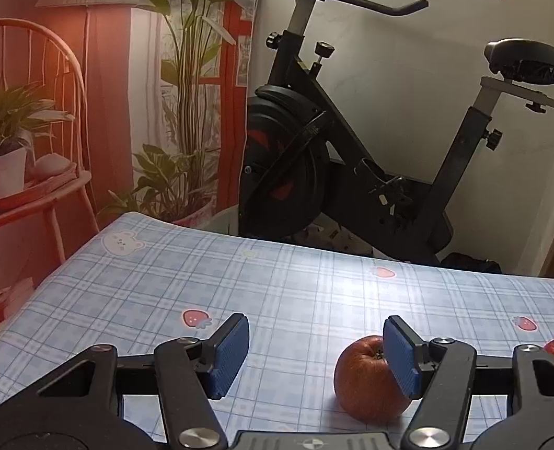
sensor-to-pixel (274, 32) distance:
110cm
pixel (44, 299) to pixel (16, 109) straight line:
42cm
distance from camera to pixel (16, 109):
58cm
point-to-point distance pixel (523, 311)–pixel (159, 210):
85cm
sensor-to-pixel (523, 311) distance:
40cm
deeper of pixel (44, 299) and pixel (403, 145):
Pixel (403, 145)
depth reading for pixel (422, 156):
131cm
